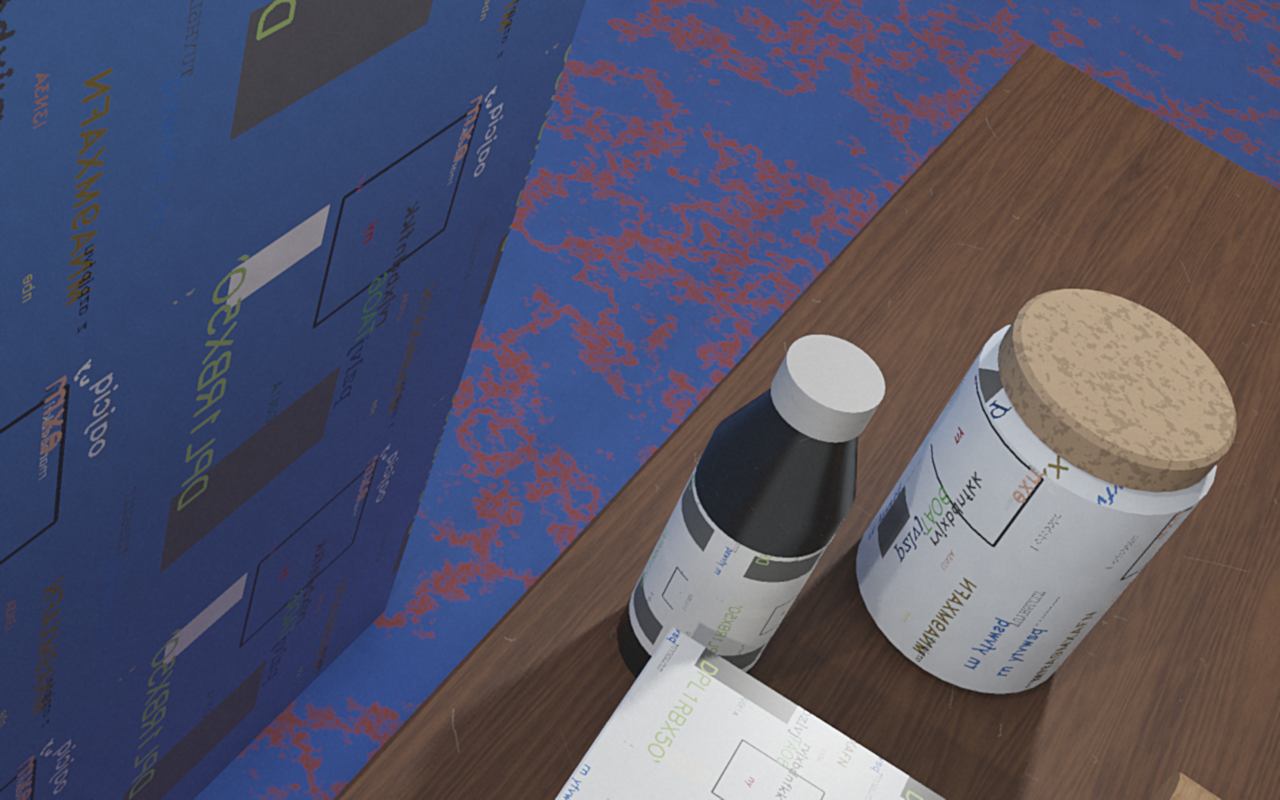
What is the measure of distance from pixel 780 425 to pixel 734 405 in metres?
0.18

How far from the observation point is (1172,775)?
22.69 inches

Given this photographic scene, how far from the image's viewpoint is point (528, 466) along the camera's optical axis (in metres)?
1.74

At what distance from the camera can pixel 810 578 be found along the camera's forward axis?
60.9 centimetres

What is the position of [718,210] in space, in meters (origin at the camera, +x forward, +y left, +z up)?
(2.136, -0.101, 0.243)

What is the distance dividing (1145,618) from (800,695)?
162 mm

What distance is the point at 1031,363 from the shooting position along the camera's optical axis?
1.709ft

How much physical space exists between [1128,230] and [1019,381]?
0.34 metres

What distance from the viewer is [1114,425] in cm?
51.2

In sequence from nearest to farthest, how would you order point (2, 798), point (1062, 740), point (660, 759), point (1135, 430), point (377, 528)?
point (660, 759) < point (1135, 430) < point (1062, 740) < point (2, 798) < point (377, 528)

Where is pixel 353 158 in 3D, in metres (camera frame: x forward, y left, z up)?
(0.919, 0.158, 0.133)

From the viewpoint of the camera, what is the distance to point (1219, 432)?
526 millimetres

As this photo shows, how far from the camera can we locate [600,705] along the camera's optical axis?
0.54 meters

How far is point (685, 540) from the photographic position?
513mm

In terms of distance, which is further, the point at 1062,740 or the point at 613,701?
the point at 1062,740

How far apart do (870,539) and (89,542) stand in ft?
1.63

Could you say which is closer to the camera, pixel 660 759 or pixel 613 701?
pixel 660 759
